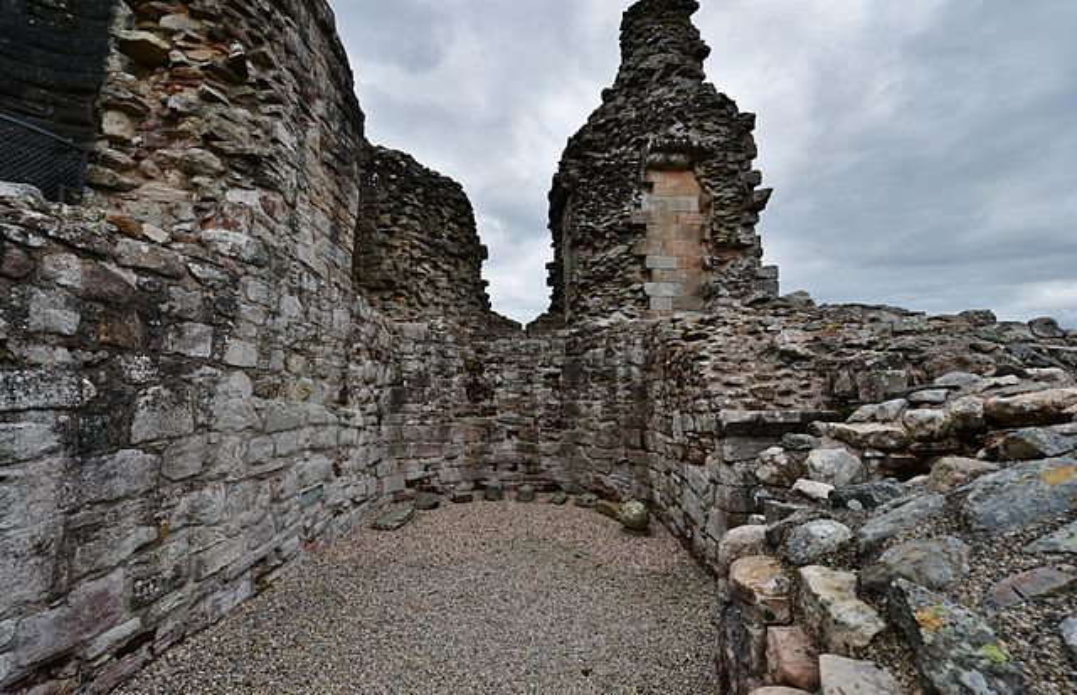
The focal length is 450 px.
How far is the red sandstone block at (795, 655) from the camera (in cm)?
144.4
